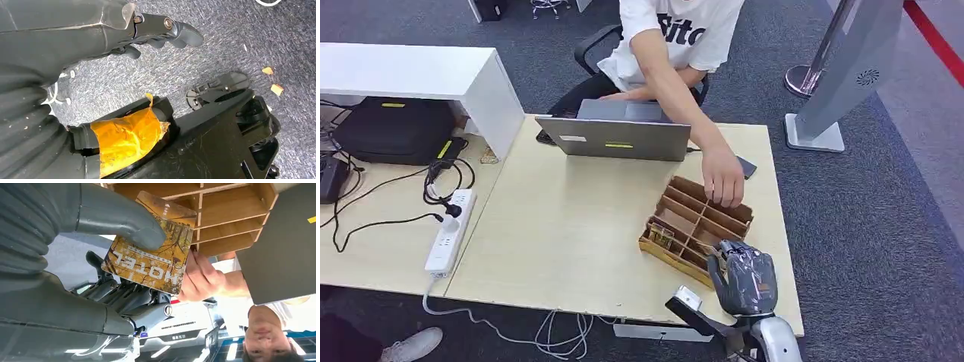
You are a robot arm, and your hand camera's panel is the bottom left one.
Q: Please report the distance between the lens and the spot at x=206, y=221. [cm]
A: About 20.4 centimetres from the camera.
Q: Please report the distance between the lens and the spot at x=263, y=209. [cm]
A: About 20.1 centimetres from the camera.
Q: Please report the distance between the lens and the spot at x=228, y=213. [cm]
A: About 20.4 centimetres from the camera.
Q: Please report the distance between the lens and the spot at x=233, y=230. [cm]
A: About 22.2 centimetres from the camera.
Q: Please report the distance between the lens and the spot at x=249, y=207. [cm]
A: About 20.3 centimetres from the camera.
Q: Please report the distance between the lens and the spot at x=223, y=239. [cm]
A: About 24.8 centimetres from the camera.
